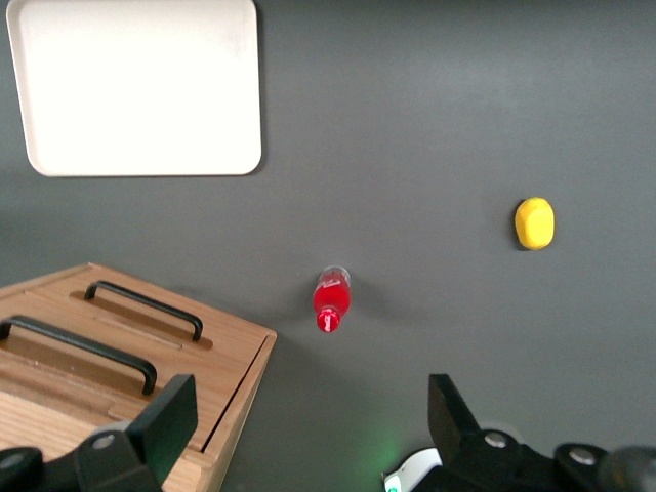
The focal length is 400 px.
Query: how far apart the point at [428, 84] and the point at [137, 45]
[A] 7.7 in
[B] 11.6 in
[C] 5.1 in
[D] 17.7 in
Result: [D]
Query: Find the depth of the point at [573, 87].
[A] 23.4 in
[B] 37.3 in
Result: [A]
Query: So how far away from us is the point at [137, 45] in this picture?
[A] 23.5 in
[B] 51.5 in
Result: [A]
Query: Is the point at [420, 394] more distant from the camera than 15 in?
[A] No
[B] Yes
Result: [B]
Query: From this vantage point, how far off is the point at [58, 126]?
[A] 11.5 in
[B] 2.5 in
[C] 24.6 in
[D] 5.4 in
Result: [C]
